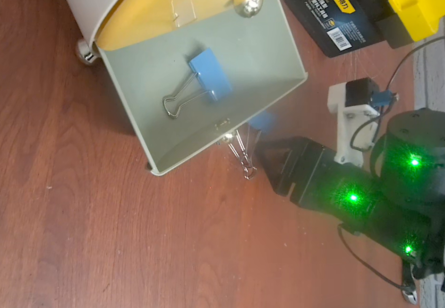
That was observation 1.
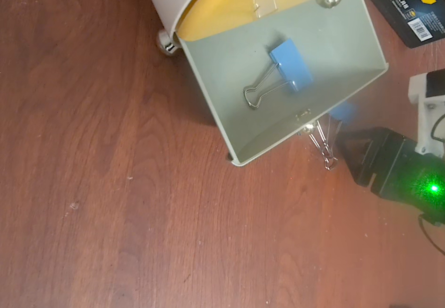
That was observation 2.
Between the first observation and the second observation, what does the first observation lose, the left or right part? left
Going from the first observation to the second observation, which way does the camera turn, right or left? left
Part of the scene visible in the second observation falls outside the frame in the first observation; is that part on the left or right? left
